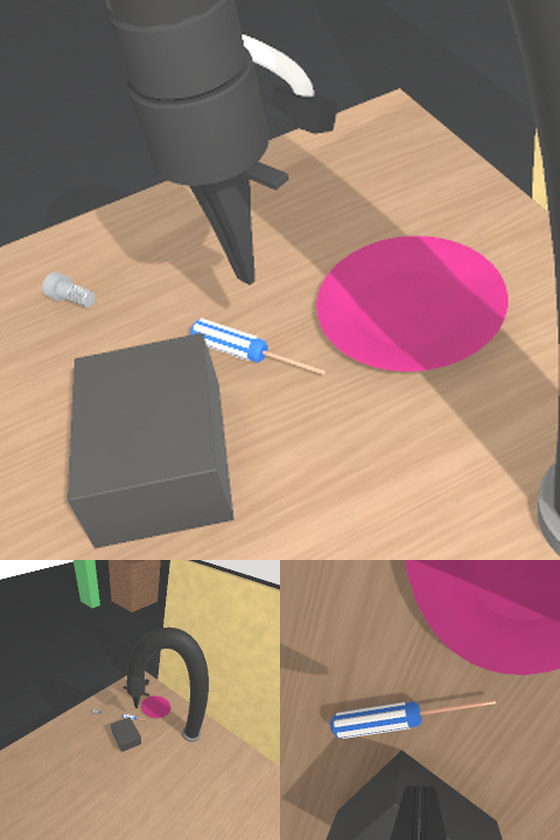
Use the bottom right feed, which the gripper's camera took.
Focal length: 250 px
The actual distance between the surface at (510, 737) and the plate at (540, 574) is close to 12.2 cm.
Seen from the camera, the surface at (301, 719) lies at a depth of 20.8 cm.
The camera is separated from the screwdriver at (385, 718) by 18.4 cm.
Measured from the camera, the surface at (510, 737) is 21.1 cm away.
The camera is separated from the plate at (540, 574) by 16.3 cm.
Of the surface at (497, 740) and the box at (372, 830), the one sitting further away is the surface at (497, 740).
